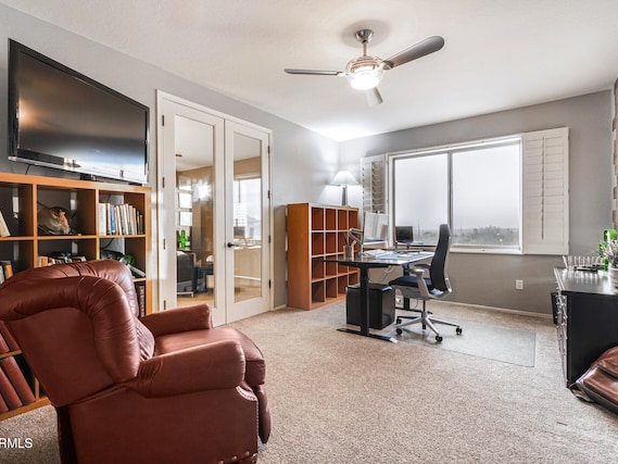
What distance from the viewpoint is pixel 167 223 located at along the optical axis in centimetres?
317

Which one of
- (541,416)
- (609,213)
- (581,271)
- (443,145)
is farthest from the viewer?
(443,145)

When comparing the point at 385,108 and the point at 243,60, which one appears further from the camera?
the point at 385,108

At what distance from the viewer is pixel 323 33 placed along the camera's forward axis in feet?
8.37

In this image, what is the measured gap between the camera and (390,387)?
223cm

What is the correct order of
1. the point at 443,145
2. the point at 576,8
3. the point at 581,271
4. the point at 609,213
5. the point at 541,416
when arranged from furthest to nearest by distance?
the point at 443,145 > the point at 609,213 > the point at 581,271 > the point at 576,8 > the point at 541,416

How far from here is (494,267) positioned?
4391 millimetres

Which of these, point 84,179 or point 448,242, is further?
point 448,242

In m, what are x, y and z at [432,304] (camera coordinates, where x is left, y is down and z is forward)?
(-1.75, 1.03, 4.65)

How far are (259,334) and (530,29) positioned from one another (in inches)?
138

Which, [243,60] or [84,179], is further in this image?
[243,60]

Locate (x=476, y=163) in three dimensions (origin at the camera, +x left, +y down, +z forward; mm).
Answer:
(-2357, -964, 4655)

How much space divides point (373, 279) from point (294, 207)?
6.44 ft

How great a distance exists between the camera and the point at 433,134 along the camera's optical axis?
16.0ft

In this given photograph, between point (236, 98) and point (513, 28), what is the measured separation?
2.76 m

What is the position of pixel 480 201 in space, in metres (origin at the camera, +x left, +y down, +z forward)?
(-2.40, -0.43, 4.63)

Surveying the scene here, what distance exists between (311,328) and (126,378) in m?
2.47

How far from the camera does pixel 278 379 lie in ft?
7.70

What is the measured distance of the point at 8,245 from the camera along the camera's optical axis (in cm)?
213

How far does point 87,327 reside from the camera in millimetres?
1199

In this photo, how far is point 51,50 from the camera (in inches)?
93.8

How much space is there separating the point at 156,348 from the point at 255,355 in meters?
0.54

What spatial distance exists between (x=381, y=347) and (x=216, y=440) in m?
1.94
